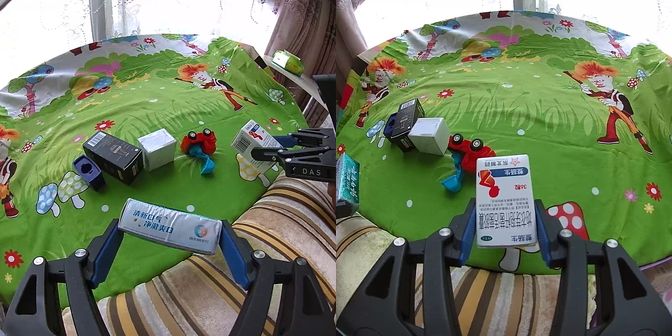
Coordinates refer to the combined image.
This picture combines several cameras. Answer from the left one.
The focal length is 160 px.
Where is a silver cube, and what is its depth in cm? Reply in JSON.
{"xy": [157, 148], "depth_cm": 20.1}
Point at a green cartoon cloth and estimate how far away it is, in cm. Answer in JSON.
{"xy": [146, 108], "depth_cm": 31.4}
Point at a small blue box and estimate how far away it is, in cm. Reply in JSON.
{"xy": [89, 171], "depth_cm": 20.1}
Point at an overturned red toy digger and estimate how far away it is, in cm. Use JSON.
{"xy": [199, 147], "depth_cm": 23.0}
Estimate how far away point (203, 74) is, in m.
0.424
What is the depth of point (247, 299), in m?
0.046
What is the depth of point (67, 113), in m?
0.312
